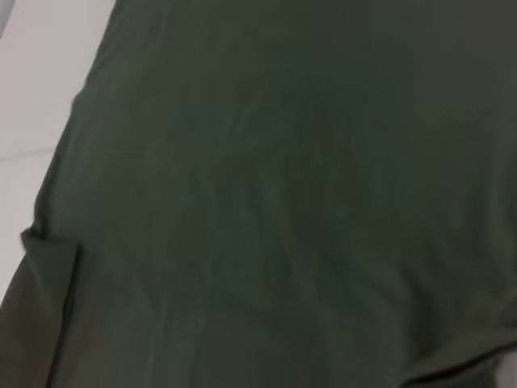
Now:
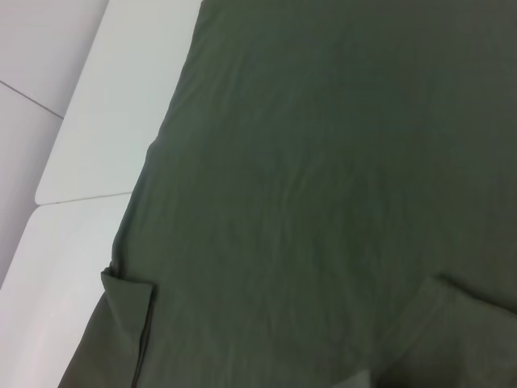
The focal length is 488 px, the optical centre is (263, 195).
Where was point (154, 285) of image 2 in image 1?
[79, 244]
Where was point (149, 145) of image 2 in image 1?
[75, 96]
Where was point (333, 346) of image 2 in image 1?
[270, 294]
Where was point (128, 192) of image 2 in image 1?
[53, 148]
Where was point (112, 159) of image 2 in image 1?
[35, 113]
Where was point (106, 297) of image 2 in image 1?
[27, 260]
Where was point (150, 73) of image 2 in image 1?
[76, 19]
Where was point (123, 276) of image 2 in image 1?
[46, 237]
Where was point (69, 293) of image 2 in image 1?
out of view
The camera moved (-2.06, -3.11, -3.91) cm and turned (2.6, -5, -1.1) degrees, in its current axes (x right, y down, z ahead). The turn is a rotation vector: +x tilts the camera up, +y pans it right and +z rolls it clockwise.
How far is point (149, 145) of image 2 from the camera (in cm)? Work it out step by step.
In image 1: (75, 96)
Lens distortion: small
With the camera's turn undone = (75, 96) rotated by (-2.6, 5, 1.1) degrees = (125, 118)
Disparity in y = 118 − 145 = -27 px
Pixels from centre = 118 − 195 = -77 px
Depth = (focal length × move down − pixels from centre × move ahead) / disparity = (488 × (-3.11) − (-77) × (-3.91)) / (-27) = (-1517.68 − 301.07) / (-27) = -1818.75 / (-27) = 67.4 cm
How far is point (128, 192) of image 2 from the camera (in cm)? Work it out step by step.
In image 1: (53, 148)
Lens distortion: small
With the camera's turn undone = (53, 148) rotated by (-2.6, 5, 1.1) degrees = (103, 168)
Disparity in x = 103 − 128 = -25 px
Pixels from centre = 103 − 263 = -160 px
Depth = (focal length × move right − pixels from centre × move ahead) / disparity = (488 × (-2.06) − (-160) × (-3.91)) / (-25) = (-1005.28 − 625.6) / (-25) = -1630.88 / (-25) = 65.2 cm
